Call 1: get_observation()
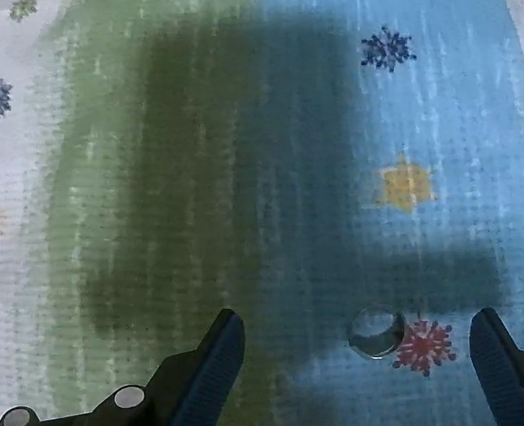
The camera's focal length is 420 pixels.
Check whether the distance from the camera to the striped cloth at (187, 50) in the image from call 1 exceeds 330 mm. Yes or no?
No.
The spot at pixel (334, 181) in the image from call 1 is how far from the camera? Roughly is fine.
The camera depth at the spot at pixel (334, 181) in the image from call 1 is 148 mm.
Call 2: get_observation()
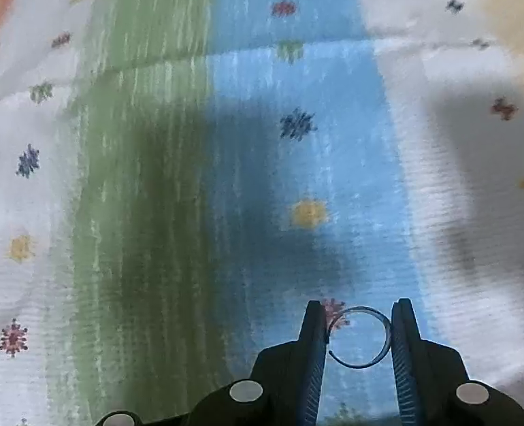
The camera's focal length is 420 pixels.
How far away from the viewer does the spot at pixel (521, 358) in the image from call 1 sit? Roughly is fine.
The spot at pixel (521, 358) in the image from call 1 has a depth from the camera of 78 mm.
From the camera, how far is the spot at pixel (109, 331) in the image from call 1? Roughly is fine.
Seen from the camera, the spot at pixel (109, 331) in the image from call 1 lies at a depth of 144 mm.
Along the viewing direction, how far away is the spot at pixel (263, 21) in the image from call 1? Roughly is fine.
The spot at pixel (263, 21) in the image from call 1 is at a depth of 167 mm.
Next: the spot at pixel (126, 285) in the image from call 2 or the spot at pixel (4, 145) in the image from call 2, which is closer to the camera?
Of the spot at pixel (126, 285) in the image from call 2 and the spot at pixel (4, 145) in the image from call 2, the lower depth value goes to the spot at pixel (126, 285) in the image from call 2.
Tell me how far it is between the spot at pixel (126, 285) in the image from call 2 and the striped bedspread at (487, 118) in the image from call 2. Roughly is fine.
As the crow flies, the spot at pixel (126, 285) in the image from call 2 to the striped bedspread at (487, 118) in the image from call 2 is 248 mm.
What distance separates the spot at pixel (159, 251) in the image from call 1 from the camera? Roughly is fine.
The camera depth at the spot at pixel (159, 251) in the image from call 1 is 149 mm.
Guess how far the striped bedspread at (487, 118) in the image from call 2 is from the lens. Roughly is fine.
Looking through the camera, the striped bedspread at (487, 118) in the image from call 2 is about 244 mm away.
